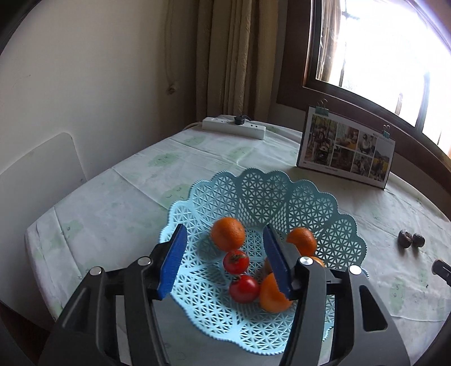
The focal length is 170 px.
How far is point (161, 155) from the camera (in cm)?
35.9
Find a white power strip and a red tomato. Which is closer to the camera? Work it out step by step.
White power strip: pixel (248, 130), depth ≈ 46.7 cm
Red tomato: pixel (245, 288), depth ≈ 13.3 cm
Comparison: 13.3 < 46.7
Answer: red tomato
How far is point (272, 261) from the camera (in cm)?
9.2
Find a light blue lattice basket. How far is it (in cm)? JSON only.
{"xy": [256, 197], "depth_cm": 23.6}
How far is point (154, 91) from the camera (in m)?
0.605
